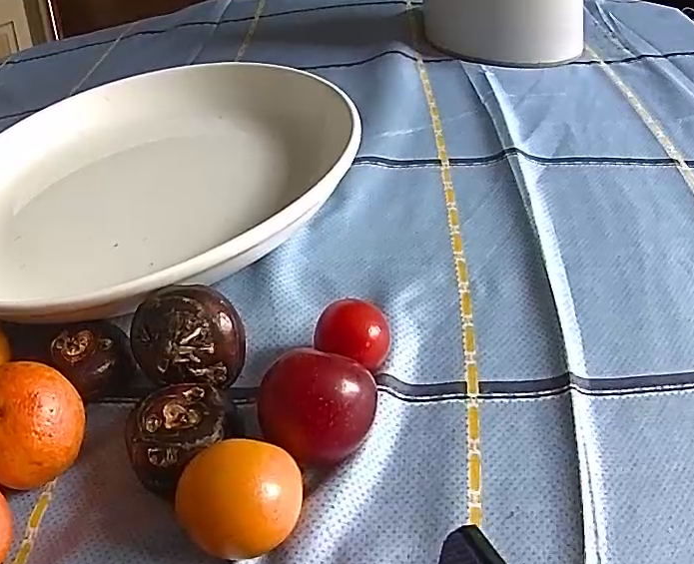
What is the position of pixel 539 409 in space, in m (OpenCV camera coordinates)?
(0.072, 0.043, 0.213)

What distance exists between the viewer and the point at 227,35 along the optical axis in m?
0.575

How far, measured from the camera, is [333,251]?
291 mm

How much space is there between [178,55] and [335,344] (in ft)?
1.427

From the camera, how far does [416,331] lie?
0.247m

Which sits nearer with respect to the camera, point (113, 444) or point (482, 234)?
point (113, 444)

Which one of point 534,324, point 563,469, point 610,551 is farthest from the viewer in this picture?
point 534,324

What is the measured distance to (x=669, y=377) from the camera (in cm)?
21.9

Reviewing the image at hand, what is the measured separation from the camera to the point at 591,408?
0.212 meters

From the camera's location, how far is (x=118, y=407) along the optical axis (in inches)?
8.91

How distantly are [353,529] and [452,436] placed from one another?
48mm

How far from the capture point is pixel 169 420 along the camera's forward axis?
195mm

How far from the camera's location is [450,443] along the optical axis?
205 millimetres

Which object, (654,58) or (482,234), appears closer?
(482,234)

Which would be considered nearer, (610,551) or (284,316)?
(610,551)

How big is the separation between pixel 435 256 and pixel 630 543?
15.5 centimetres

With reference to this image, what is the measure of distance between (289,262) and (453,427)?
0.115 metres

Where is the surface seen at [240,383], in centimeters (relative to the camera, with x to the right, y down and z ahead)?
(-4.1, 3.9, 23.2)

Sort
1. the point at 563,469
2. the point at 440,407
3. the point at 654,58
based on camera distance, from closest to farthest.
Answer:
the point at 563,469, the point at 440,407, the point at 654,58

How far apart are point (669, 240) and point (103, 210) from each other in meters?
0.304

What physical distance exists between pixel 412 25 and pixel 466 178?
272 mm

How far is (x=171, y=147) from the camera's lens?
14.92 inches

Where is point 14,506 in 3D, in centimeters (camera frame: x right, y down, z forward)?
(-12.0, 8.2, 19.1)
